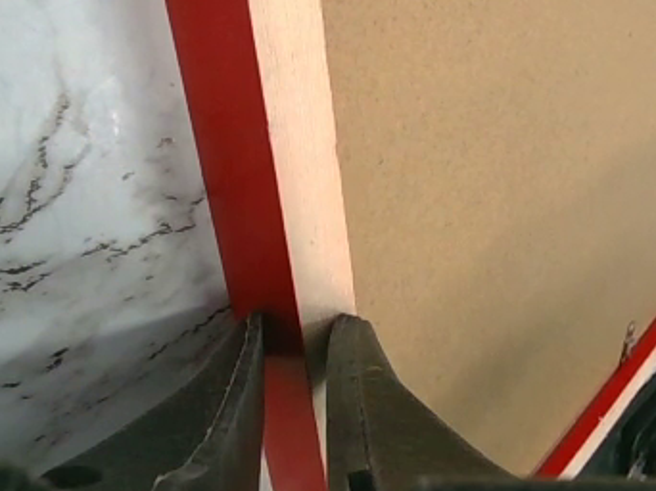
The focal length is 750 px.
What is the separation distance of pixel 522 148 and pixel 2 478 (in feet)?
0.629

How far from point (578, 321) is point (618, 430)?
6.16 inches

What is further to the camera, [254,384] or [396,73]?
[396,73]

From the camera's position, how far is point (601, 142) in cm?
25.5

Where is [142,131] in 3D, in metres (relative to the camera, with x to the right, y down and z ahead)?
(-0.031, -0.019, 0.125)

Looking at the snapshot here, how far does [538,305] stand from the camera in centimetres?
25.7

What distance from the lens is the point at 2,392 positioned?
0.120 meters

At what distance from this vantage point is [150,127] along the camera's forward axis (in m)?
0.126

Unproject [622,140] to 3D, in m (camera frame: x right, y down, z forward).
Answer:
(0.107, -0.038, 0.271)

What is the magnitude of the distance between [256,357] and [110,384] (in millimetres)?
32

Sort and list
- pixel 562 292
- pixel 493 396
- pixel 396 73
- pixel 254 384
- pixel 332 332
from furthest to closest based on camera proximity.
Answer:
pixel 562 292
pixel 493 396
pixel 396 73
pixel 332 332
pixel 254 384

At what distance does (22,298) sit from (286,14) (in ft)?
0.198

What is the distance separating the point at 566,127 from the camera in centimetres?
22.9

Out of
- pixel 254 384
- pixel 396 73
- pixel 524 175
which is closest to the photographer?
pixel 254 384

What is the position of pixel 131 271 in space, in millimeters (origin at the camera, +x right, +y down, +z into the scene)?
(-34, 5, 132)

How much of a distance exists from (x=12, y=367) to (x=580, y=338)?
0.240m

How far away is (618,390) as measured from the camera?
35.3cm

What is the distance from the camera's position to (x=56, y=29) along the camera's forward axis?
0.357 feet

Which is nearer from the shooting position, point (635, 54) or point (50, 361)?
point (50, 361)

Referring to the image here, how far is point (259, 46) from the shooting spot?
11.4 centimetres

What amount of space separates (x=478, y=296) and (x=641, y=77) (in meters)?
0.110

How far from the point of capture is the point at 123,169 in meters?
0.125

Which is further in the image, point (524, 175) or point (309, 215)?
point (524, 175)
